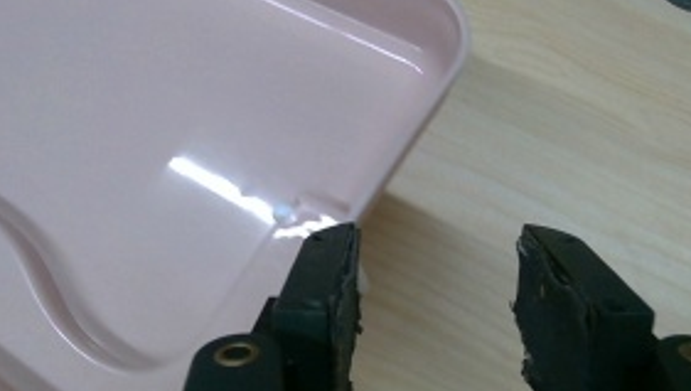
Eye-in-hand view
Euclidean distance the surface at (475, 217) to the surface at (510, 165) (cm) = 3.0
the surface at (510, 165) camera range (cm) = 24.2
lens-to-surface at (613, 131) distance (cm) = 23.9
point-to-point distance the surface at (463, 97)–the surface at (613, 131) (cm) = 7.1
